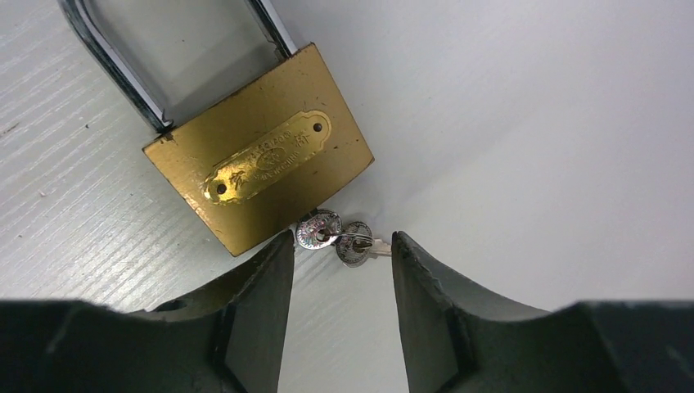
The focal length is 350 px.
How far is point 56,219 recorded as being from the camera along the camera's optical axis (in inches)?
4.77

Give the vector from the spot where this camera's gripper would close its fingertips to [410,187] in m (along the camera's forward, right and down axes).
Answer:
(0.020, 0.033, -0.022)

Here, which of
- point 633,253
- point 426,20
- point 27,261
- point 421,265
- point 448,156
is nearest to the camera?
point 421,265

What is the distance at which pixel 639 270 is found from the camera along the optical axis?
27.3cm

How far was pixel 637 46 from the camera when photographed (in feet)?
0.636

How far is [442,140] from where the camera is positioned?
0.550 ft

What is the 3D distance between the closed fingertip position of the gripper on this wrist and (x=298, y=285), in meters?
0.035

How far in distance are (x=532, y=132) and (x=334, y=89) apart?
120 mm

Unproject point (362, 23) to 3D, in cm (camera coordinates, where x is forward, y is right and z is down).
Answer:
(13.7, 0.7, -6.8)

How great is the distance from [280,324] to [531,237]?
167 mm

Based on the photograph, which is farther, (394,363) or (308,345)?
(394,363)

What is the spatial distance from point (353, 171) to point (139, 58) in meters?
0.082

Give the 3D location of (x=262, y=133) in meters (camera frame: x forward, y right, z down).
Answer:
(0.119, -0.028, -0.022)

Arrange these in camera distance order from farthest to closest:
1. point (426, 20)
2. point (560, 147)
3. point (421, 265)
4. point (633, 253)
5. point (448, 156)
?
point (633, 253), point (560, 147), point (448, 156), point (426, 20), point (421, 265)

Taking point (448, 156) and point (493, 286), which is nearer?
point (448, 156)

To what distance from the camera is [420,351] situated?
0.091m

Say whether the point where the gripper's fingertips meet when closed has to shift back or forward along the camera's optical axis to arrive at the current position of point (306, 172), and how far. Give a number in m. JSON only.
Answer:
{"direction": "back", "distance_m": 0.020}

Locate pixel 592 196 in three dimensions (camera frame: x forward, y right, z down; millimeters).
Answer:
(222, 156, -1)

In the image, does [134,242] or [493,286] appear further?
[493,286]

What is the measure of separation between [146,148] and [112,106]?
0.023 m

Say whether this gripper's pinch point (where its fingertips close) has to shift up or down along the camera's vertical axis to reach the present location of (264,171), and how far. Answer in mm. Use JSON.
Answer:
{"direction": "up", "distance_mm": 26}

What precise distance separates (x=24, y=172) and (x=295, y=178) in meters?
0.087

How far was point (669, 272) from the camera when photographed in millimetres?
290

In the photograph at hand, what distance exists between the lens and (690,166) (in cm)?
25.0

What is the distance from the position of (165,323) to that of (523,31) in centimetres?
18.6

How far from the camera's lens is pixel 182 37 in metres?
0.117

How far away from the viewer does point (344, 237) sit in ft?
0.536
